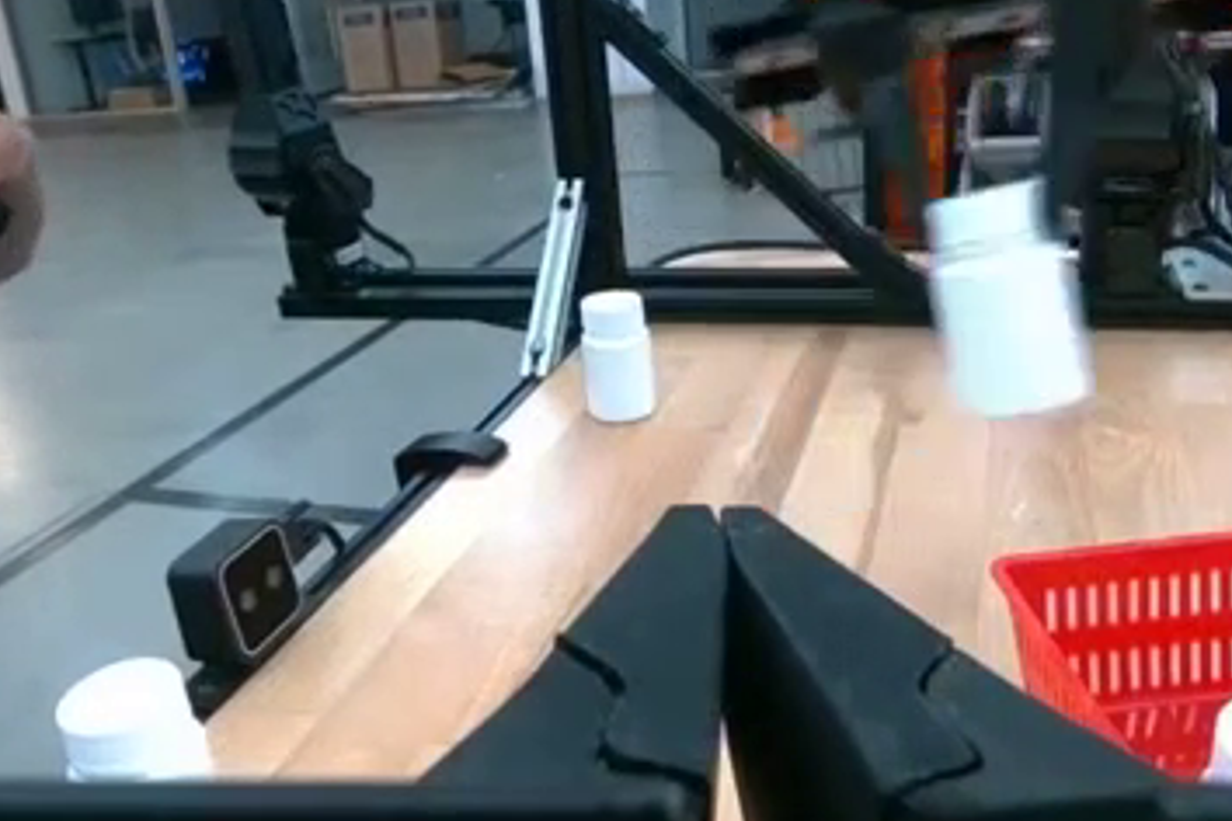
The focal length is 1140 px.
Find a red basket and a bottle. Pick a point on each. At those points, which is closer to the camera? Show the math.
Red basket: at (1178, 624), depth ≈ 38.1 cm
Bottle: at (1000, 269), depth ≈ 33.7 cm
Comparison: 33.7 < 38.1
Closer: bottle
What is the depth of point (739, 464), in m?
0.59
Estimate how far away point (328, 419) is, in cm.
297.1
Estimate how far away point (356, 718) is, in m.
0.42
